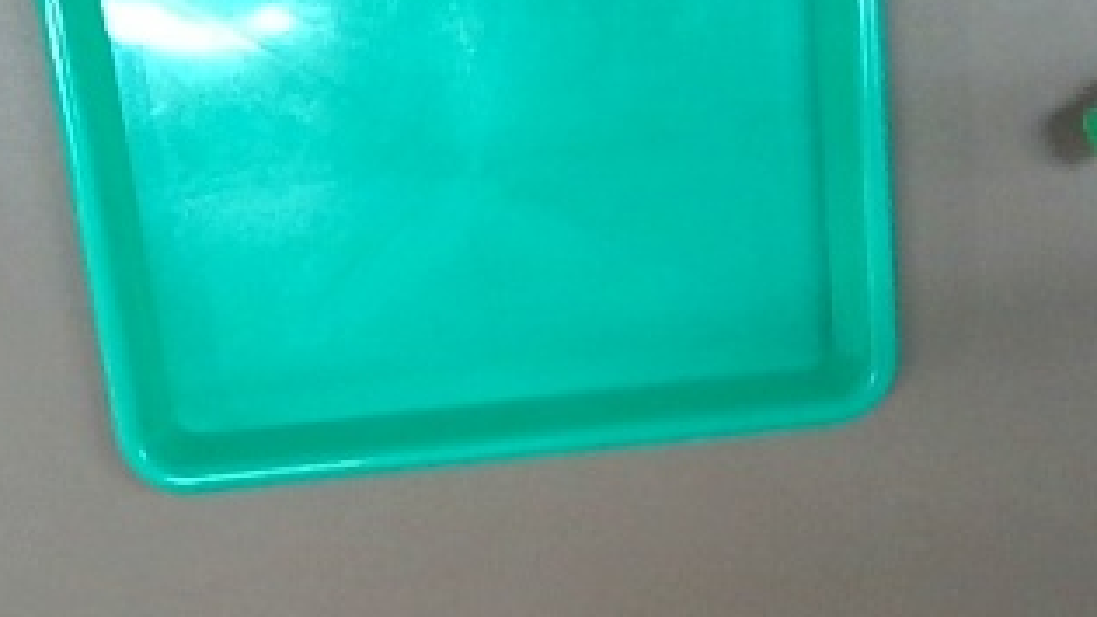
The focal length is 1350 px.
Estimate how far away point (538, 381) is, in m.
0.603
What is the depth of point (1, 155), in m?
0.582
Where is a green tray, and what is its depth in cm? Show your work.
Location: (482, 148)
Edge pixels: (79, 194), (882, 104)
Size in pixels = √((882 - 79)² + (194 - 104)²) = 808 px
Actual size ≈ 33.4 cm
Depth = focal length · actual size / size in pixels = 1350 · 33.4 / 808 = 55.8 cm
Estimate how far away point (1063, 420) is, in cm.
60.5
